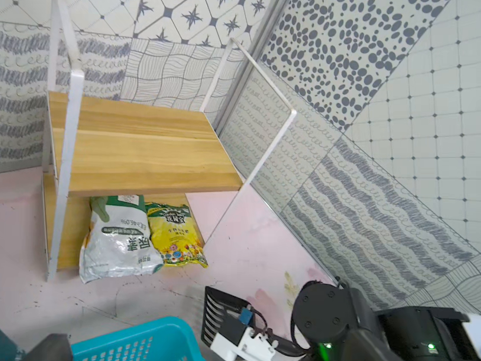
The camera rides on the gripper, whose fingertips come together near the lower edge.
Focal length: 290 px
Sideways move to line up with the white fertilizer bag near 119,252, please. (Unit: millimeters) 147 mm left
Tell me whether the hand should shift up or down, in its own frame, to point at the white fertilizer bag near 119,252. down
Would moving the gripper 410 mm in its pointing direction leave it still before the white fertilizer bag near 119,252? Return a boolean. false
